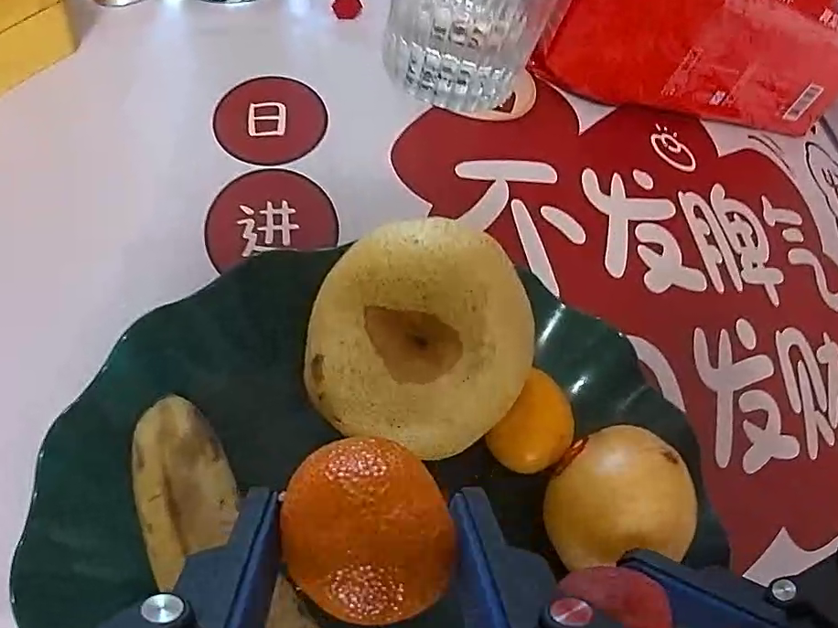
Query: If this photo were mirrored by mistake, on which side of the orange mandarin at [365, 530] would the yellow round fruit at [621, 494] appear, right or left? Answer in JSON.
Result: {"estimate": "left"}
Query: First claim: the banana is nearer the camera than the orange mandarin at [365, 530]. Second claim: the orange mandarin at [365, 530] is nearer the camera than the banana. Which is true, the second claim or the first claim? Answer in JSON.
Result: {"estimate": "the second claim"}
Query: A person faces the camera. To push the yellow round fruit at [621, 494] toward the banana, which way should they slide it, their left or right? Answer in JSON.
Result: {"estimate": "right"}
